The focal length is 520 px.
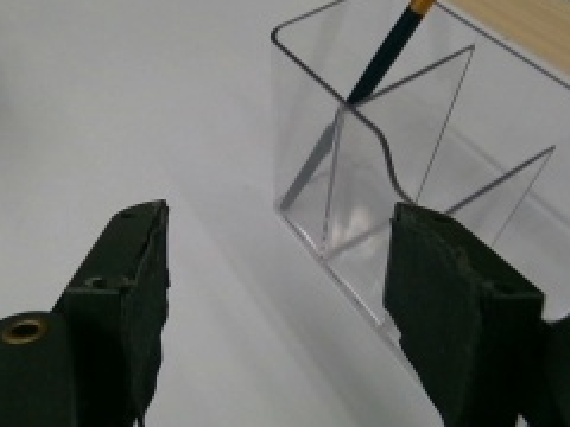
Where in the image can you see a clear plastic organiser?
[495, 190]

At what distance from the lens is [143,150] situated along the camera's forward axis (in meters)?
0.29

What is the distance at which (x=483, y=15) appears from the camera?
39.6cm

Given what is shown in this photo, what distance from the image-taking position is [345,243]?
21.1 cm

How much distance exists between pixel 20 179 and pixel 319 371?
0.628 feet

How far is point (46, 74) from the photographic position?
32.6cm

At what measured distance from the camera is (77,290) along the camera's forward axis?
0.07 meters

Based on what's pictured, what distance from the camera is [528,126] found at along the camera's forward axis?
0.609ft

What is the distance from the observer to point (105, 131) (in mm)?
295

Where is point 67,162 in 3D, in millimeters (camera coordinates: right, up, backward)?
(-124, 29, -281)

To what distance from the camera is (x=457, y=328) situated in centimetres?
7.8

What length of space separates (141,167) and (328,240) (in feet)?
0.39

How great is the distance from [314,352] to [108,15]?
0.29 meters

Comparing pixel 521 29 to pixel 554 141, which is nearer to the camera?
pixel 554 141

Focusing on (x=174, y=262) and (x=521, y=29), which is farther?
(x=521, y=29)

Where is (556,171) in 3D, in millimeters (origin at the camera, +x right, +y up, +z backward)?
(90, 14, -184)

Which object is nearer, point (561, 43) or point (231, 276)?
point (231, 276)

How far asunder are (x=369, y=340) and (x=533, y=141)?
10.0 cm
